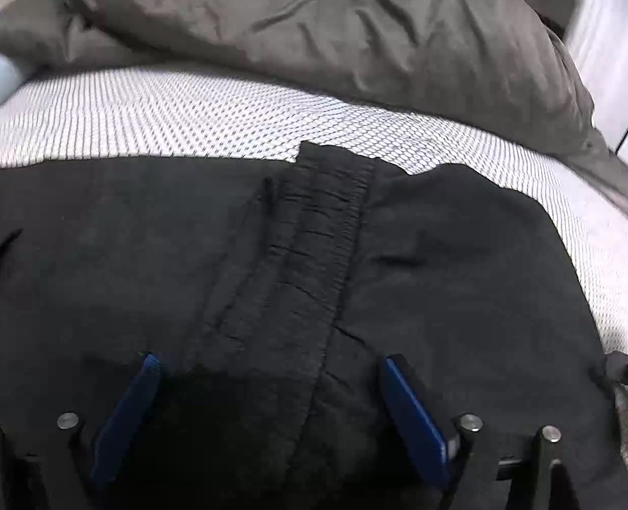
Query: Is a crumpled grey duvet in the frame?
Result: yes
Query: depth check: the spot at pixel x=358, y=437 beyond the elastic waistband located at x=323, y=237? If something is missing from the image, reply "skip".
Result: no
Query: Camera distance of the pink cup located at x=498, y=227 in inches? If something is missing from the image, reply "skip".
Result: skip
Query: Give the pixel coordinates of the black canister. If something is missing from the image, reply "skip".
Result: skip
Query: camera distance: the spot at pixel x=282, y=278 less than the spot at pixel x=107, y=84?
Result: yes
